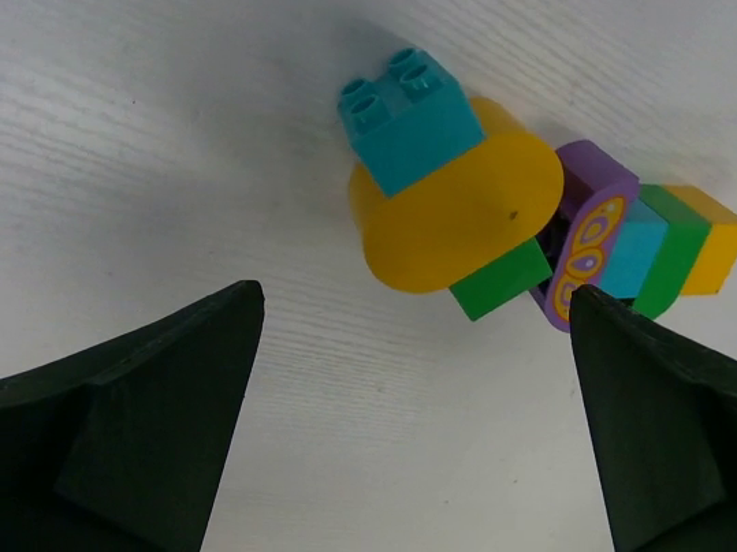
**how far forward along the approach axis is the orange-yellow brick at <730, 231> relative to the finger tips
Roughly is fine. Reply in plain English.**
Along the tool axis, the orange-yellow brick at <730, 231> sits beyond the tool tip by 40mm.

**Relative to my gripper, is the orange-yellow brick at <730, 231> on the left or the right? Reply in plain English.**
In this image, the orange-yellow brick at <730, 231> sits on the gripper's right.

